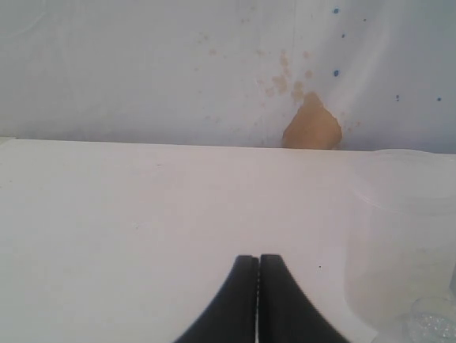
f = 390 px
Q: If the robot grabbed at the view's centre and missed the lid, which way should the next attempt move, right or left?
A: right
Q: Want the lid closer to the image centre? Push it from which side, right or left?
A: right
